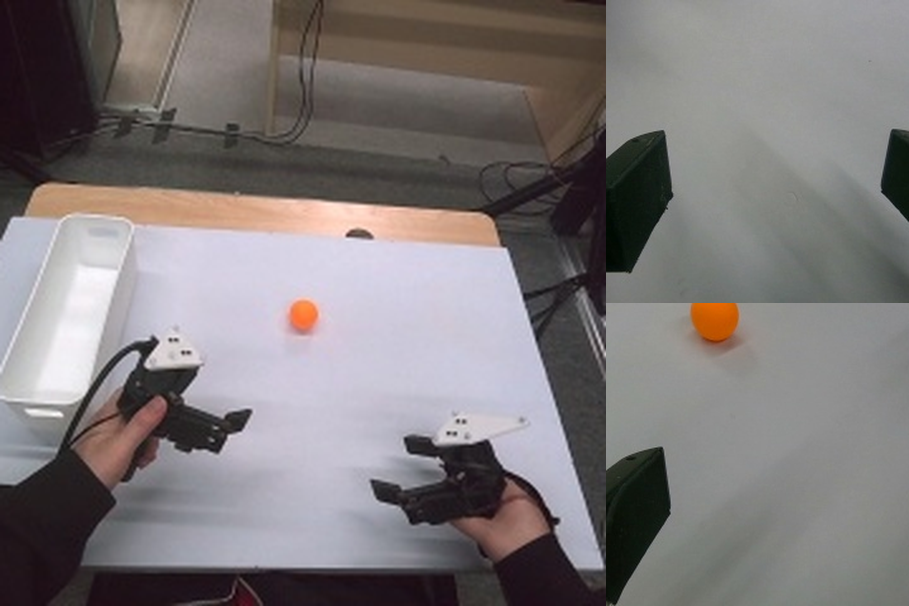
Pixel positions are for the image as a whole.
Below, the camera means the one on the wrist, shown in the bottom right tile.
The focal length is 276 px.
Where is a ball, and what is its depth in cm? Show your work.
Pixel: (715, 318)
Endpoints: (692, 321), (738, 321)
Span in pixels = 738 − 692 = 46 px
Actual span ≈ 3.7 cm
Distance from the camera = focal length × actual span ÷ span in pixels = 276 × 3.7 ÷ 46 = 22.2 cm
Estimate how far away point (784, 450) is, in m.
0.195
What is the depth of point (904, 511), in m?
0.184
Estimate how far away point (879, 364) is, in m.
0.262
